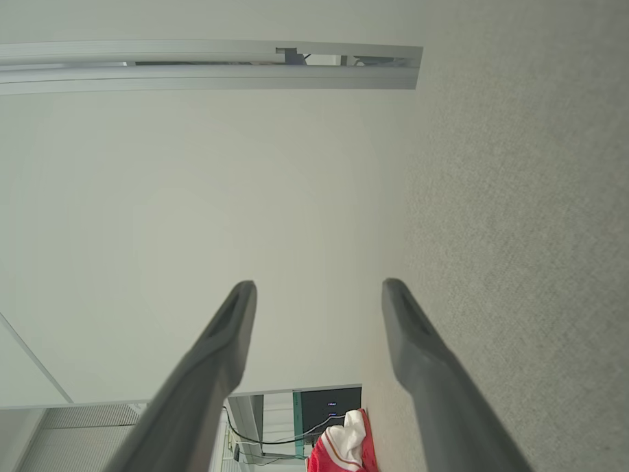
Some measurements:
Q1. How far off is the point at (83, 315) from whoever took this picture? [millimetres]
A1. 859 millimeters

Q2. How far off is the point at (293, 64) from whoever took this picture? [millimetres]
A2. 594 millimeters

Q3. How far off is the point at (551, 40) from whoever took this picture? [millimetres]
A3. 149 millimeters

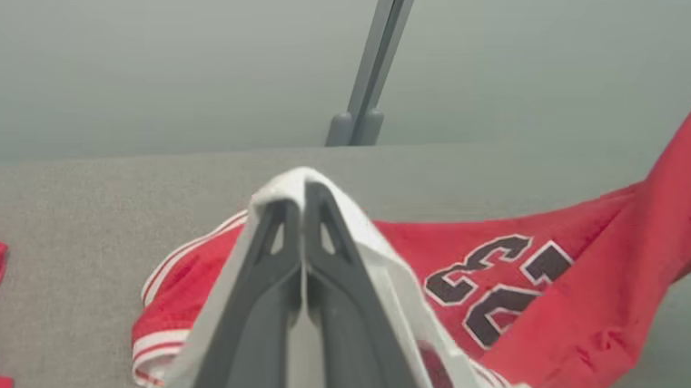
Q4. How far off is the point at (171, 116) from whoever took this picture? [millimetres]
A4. 697 millimeters

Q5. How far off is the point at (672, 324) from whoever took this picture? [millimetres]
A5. 437 millimeters

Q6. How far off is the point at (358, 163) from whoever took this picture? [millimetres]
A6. 519 millimeters

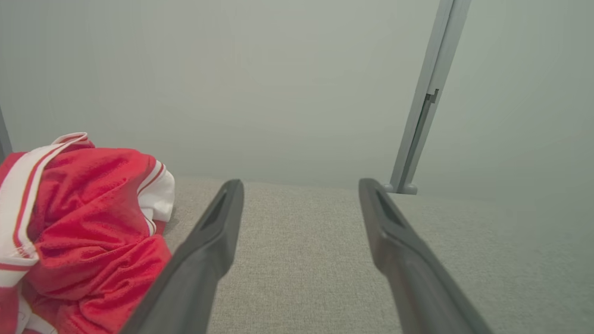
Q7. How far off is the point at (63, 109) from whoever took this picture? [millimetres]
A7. 663 millimeters

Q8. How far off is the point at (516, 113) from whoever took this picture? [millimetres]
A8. 709 millimeters

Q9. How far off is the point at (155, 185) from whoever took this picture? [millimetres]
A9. 295 millimeters

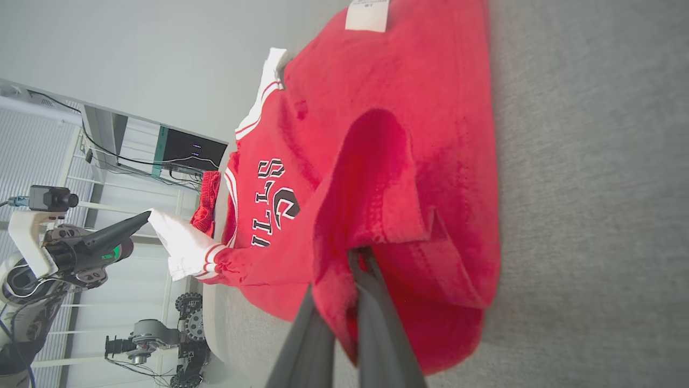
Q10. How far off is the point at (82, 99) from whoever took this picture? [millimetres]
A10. 829 millimeters

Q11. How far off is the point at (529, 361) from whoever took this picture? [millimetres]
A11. 98 millimeters

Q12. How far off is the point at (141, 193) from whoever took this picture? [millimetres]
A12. 2082 millimeters

